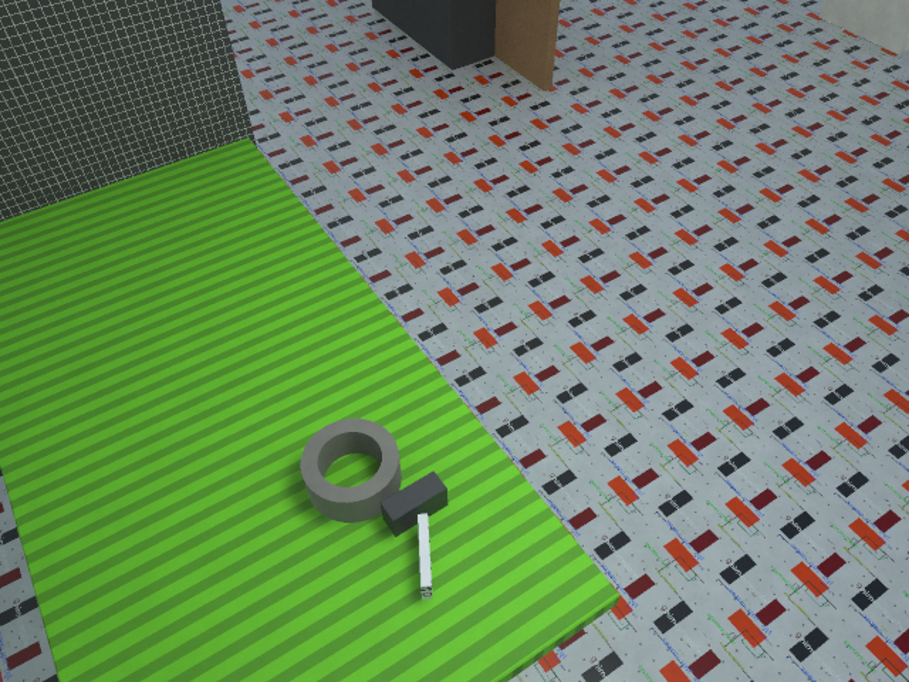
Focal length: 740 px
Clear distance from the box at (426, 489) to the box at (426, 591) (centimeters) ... 0.5
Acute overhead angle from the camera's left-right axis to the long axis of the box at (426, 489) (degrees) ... 34
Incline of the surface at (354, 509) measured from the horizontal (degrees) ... 89
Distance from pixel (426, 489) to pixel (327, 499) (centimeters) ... 11.3
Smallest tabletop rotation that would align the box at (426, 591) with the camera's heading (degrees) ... 3
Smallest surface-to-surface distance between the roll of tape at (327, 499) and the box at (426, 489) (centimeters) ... 0.8
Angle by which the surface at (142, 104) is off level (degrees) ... 90
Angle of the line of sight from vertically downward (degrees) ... 41
